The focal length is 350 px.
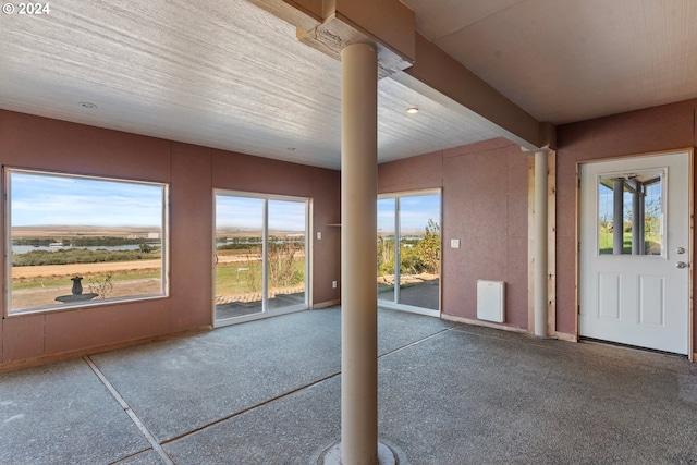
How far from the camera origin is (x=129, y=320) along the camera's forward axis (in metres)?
4.24

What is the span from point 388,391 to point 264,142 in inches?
139

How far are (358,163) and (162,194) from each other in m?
3.72

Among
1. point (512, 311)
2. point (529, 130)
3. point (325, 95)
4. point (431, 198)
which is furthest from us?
point (431, 198)

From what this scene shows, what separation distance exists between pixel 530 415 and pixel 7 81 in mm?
4914

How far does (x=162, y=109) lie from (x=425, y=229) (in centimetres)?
405

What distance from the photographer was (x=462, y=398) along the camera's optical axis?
279cm

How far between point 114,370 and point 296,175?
380cm

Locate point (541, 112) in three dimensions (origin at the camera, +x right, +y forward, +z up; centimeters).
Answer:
(215, 383, 133)

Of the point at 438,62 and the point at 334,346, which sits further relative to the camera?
the point at 334,346

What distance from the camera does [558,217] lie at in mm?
4344

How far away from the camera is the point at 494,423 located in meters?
2.42

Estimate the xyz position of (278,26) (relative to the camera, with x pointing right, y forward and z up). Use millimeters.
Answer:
(-450, 2213, 1320)

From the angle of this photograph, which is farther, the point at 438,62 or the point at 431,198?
the point at 431,198

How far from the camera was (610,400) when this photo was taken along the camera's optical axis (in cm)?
272

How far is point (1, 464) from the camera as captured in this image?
80.4 inches

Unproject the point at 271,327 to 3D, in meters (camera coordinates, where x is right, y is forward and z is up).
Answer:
(-1.11, 4.99, -1.37)

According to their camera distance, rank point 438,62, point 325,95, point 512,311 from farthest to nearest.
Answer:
1. point 512,311
2. point 325,95
3. point 438,62

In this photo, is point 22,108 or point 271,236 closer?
point 22,108

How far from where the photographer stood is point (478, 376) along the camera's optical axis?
3211mm

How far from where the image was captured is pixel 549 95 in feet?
11.0

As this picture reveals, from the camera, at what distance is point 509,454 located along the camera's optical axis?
6.81ft

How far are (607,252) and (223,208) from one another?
507cm
